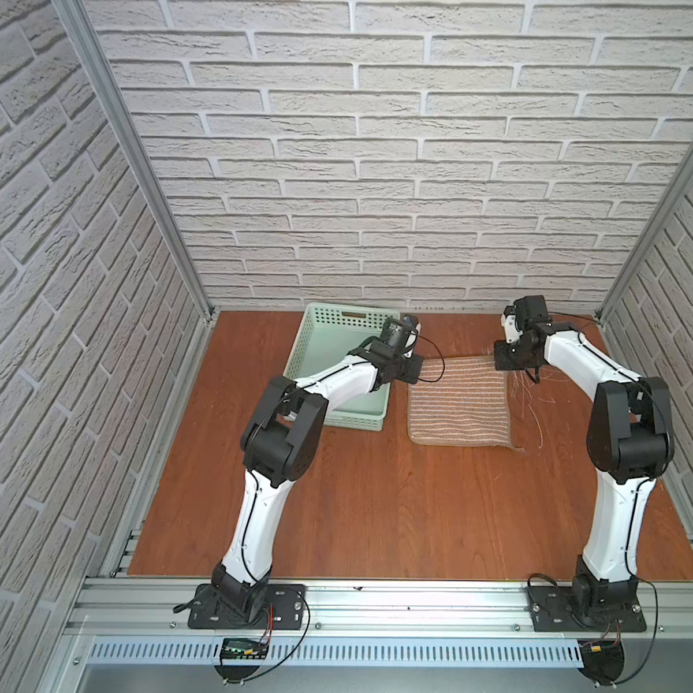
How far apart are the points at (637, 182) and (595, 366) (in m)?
0.59
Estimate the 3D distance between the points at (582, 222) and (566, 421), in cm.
49.5
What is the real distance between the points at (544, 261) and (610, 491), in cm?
70.9
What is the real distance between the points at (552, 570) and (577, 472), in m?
0.22
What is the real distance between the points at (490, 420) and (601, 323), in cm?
53.7
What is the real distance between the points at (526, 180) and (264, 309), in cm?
78.8
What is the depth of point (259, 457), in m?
0.58
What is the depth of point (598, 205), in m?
1.01
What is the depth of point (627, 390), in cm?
56.4
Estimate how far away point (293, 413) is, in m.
0.62
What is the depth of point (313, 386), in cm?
61.7
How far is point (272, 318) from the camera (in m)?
1.22
